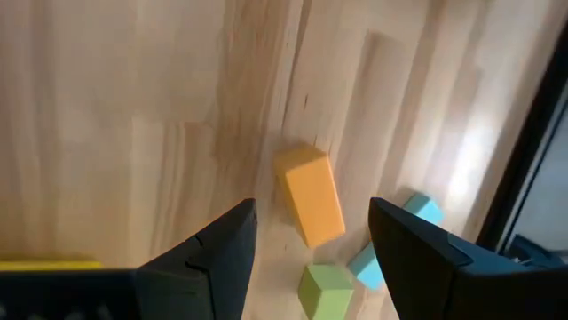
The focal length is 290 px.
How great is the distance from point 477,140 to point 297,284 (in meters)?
0.206

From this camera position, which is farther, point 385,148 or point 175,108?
point 385,148

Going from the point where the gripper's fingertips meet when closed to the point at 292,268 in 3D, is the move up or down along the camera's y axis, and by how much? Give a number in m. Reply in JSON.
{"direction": "down", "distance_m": 0.068}

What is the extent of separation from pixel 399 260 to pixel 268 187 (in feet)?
0.433

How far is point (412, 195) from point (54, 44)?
26.9cm

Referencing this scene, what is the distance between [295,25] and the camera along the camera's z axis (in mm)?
176

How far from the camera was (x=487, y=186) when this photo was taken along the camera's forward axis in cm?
28.8

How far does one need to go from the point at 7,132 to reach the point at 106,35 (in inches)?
2.79

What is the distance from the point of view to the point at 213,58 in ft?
0.546

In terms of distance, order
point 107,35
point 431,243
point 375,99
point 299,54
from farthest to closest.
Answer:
point 375,99 → point 299,54 → point 107,35 → point 431,243

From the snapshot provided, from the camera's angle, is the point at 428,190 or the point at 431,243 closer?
the point at 431,243

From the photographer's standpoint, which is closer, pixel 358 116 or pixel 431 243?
pixel 431 243

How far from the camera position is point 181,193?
18.6 centimetres

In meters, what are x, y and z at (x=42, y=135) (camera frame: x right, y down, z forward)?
(-0.132, -0.014, 0.152)

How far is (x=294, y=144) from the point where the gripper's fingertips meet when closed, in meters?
0.098

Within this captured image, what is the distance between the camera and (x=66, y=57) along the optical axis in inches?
5.66

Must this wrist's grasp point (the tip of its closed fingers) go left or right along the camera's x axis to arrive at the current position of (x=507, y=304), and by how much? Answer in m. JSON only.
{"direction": "right", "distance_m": 0.025}

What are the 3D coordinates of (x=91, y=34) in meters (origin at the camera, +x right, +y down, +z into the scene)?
(-0.100, -0.064, 0.144)

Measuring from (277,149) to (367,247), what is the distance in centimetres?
12.4

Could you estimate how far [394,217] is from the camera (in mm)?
86

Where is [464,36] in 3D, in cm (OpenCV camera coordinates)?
(13.4, -9.6, 22.0)

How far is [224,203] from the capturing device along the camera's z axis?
198 mm

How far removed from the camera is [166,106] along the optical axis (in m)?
0.167

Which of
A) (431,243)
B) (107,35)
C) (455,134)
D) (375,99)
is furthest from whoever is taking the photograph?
(455,134)

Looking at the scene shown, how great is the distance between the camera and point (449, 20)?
0.211 meters

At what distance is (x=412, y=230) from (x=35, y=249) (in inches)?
8.14

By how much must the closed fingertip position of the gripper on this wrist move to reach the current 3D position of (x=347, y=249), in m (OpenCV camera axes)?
(0.039, 0.057, 0.140)
